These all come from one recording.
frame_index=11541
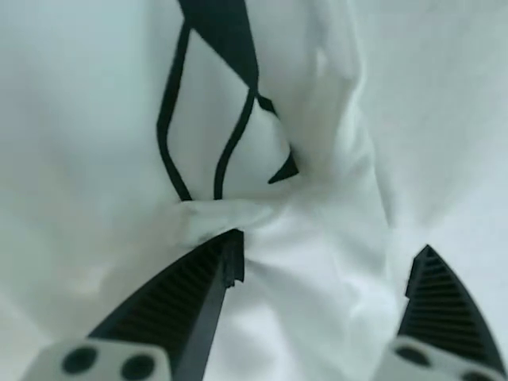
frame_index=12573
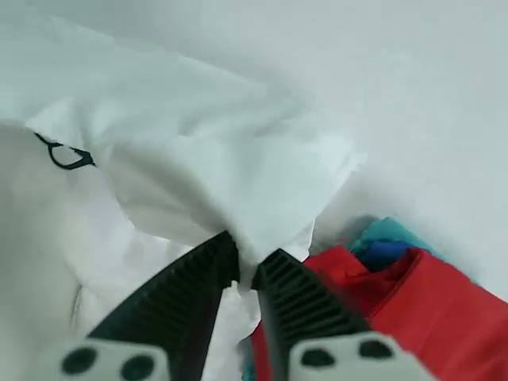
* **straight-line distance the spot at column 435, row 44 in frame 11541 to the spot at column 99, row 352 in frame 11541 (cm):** 11.8
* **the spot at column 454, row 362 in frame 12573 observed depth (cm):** 23.6
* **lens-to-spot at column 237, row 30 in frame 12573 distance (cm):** 26.2
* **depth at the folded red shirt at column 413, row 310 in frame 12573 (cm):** 22.0
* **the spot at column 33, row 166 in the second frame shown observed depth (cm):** 24.9
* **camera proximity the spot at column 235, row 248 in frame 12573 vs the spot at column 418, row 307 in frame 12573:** spot at column 235, row 248 in frame 12573
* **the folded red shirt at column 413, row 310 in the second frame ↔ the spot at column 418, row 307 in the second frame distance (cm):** 0.3
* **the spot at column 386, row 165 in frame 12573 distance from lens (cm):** 29.0
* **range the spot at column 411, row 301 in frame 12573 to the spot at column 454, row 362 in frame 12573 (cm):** 6.0
